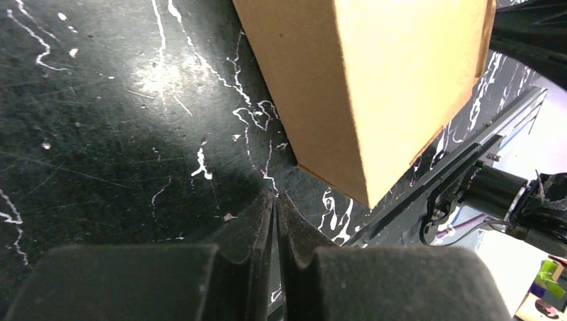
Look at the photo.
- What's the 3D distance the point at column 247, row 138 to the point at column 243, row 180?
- Approximately 0.9 inches.
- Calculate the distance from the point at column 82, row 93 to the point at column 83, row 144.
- Approximately 0.7 inches.
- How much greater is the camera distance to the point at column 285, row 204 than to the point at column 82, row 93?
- Approximately 1.3 inches.
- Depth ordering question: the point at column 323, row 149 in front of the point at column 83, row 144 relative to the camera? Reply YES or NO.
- NO.
